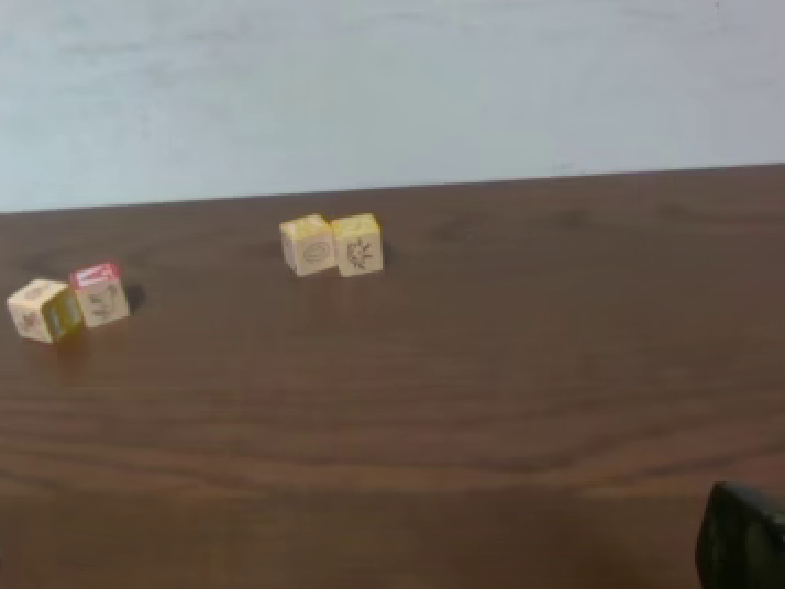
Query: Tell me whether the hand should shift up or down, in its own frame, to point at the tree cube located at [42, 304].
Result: Down
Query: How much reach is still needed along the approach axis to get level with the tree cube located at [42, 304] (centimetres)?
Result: 33 centimeters
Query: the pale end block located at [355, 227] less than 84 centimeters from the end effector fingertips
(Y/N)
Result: Y
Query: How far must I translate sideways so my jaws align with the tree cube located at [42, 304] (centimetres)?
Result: Left 18 centimeters
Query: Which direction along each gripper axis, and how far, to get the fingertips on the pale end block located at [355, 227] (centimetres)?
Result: Right 1 centimeter, then down 9 centimeters, then forward 38 centimeters
